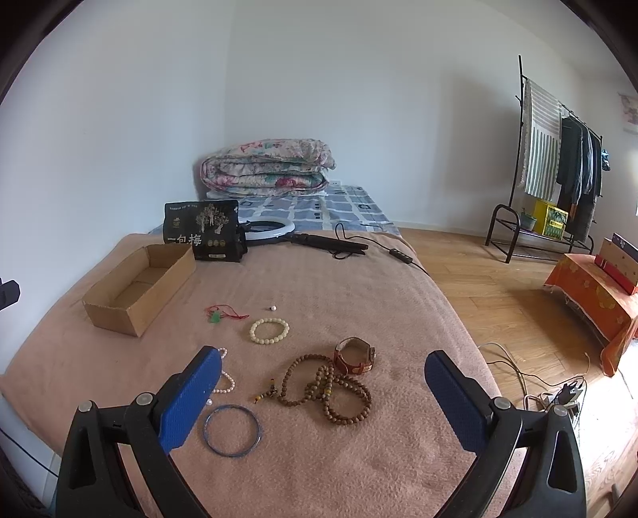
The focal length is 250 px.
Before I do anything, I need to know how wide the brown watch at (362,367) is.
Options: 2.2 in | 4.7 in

2.2 in

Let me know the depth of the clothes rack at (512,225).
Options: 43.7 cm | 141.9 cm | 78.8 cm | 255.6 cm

141.9 cm

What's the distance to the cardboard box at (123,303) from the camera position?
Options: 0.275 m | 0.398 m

0.398 m

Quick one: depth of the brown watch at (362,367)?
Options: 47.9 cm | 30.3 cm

30.3 cm

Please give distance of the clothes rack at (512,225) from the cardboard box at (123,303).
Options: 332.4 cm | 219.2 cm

219.2 cm

